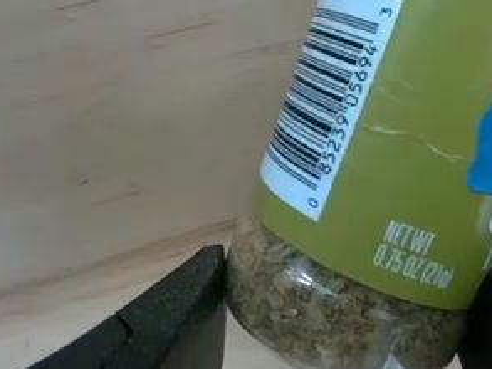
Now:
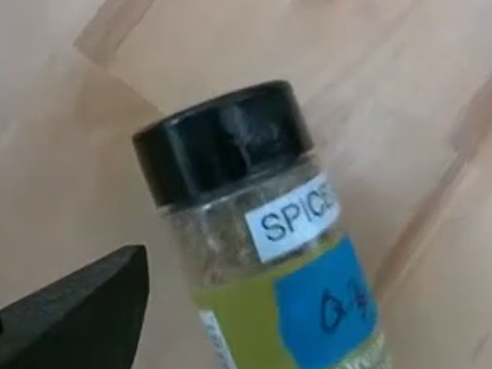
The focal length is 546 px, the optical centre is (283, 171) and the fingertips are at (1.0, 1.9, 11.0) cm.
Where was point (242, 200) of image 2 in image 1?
out of view
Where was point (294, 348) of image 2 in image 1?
[485, 139]
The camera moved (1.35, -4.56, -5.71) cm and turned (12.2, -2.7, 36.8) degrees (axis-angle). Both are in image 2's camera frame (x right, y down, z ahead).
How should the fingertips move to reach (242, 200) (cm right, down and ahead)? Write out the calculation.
Same point in image 1: out of view, so can't triangulate
Estimated depth ≈ 12.4 cm
Right of the camera = (x - centre x) × depth / focal length = (242 - 283) × 12.4 / 546 = -0.9 cm
Down from the camera = (y - centre y) × depth / focal length = (200 - 171) × 12.4 / 546 = 0.7 cm
From the fingertips = (right, down, depth) - fingertips = (-0.9, 0.7, 12.4) - (1.0, 1.9, 11.0) = (-1.9, -1.2, 1.4) cm
Would closing now pinch that exact spot? no
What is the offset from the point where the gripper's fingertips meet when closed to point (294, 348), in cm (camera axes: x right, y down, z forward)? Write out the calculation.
Same point in image 1: (485, 139)
Lens distortion: small
With the camera's turn undone = (485, 139) rotated by (-12.2, 2.7, -36.8) degrees = (486, 125)
Parallax in y = 125 - 348 = -223 px
Pixels from centre = 125 - 171 = -46 px
Depth = (focal length × move down - pixels from centre × move ahead) / parallax = (546 × (-4.56) - (-46) × (-5.71)) / (-223) = (-2489.76 - 262.66) / (-223) = -2752.42 / (-223) = 12.3 cm
Right of the camera = (x - centre x) × depth / focal length = (294 - 283) × 12.3 / 546 = 0.2 cm
Down from the camera = (y - centre y) × depth / focal length = (348 - 171) × 12.3 / 546 = 4.0 cm
From the fingertips = (right, down, depth) - fingertips = (0.2, 4.0, 12.3) - (1.0, 1.9, 11.0) = (-0.8, 2.1, 1.3) cm
Would closing now pinch that exact spot? no
